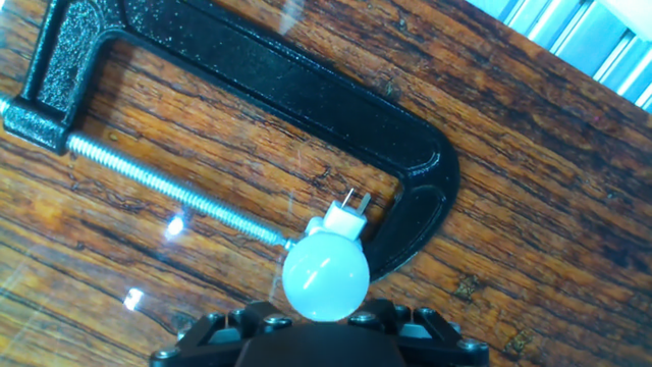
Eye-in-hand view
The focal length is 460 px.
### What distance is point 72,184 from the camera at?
The distance from the camera to point 72,184 is 33.7 cm.

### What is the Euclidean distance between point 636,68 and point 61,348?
Going straight from point 636,68 to point 61,348 covers 49.5 cm.

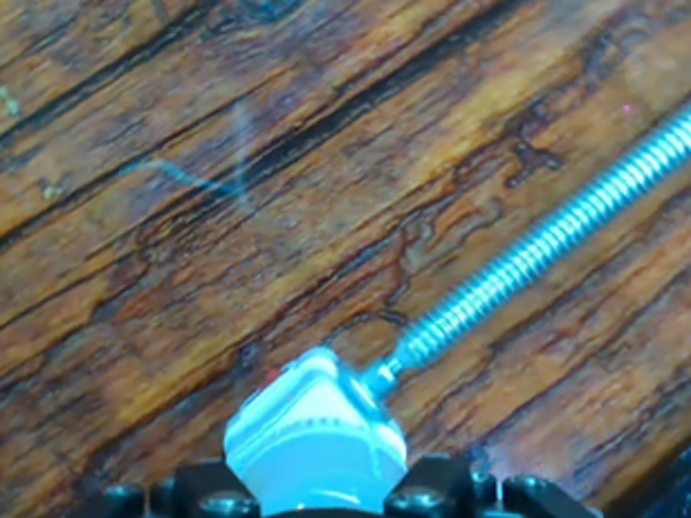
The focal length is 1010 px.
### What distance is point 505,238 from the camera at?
The distance from the camera to point 505,238 is 33.3 cm.

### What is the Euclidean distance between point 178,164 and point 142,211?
Going straight from point 178,164 to point 142,211 covers 1.9 cm.

